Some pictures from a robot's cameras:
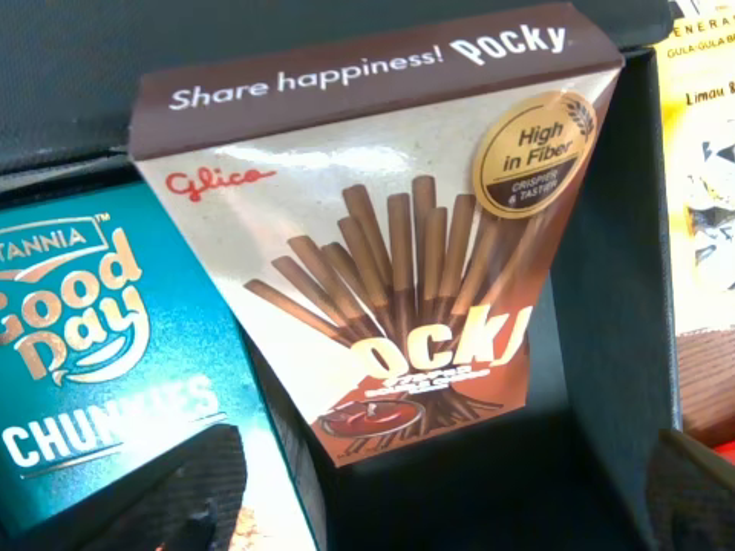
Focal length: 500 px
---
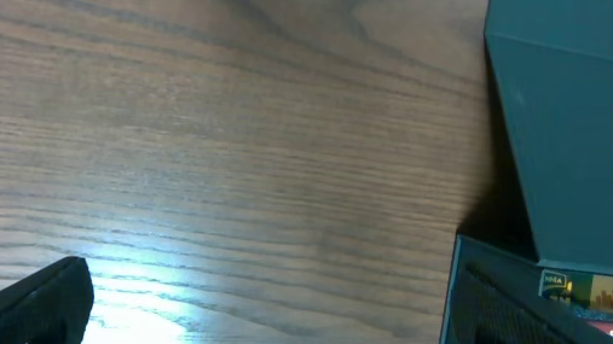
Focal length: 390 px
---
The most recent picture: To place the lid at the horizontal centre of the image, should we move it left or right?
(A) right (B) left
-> B
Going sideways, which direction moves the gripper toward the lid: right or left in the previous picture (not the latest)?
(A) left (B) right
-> A
